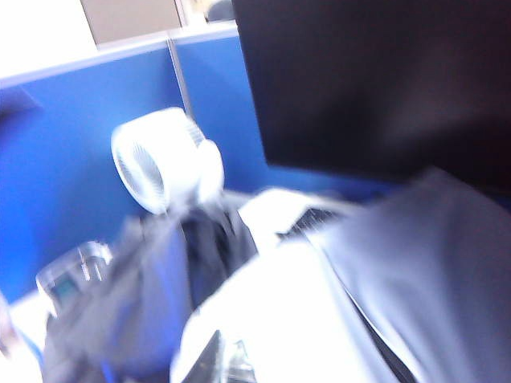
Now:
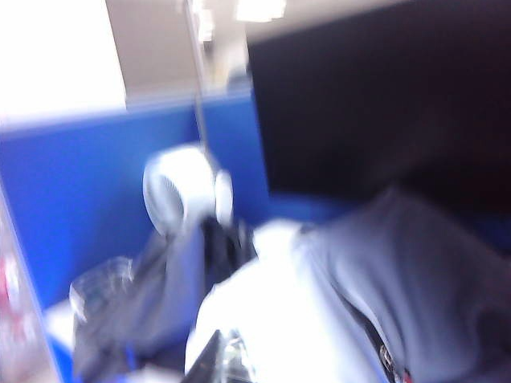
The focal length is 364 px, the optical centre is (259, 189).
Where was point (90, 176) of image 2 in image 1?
[46, 146]
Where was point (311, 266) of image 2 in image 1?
[327, 279]
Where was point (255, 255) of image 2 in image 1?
[253, 246]
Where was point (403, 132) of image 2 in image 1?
[448, 89]
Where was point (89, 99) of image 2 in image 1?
[52, 39]
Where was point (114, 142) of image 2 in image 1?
[72, 101]
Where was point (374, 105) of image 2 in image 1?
[408, 51]
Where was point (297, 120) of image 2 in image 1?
[302, 72]
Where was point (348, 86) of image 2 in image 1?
[373, 24]
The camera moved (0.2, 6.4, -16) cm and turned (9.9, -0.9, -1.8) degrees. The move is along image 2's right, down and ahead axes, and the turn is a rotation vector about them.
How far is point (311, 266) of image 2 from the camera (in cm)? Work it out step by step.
Match in image 1: (327, 279)
Lens distortion: small
Corrected for the turn = (327, 279) rotated by (-9.9, 0.9, 1.8) degrees = (333, 352)
Parallax in y = 352 − 266 = 86 px
Pixels from centre = 352 − 189 = 163 px
Depth = (focal length × move down − pixels from centre × move ahead) / parallax = (364 × 6.4 − 163 × (-16)) / 86 = (2329.6 − (-2608)) / 86 = 4937.6 / 86 = 57.4 cm
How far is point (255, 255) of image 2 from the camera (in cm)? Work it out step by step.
Match in image 1: (253, 246)
Lens distortion: small
Corrected for the turn = (253, 246) rotated by (-9.9, 0.9, 1.8) degrees = (256, 313)
Parallax in y = 313 − 255 = 58 px
Pixels from centre = 313 − 189 = 124 px
Depth = (focal length × move down − pixels from centre × move ahead) / parallax = (364 × 6.4 − 124 × (-16)) / 58 = (2329.6 − (-1984)) / 58 = 4313.6 / 58 = 74.4 cm
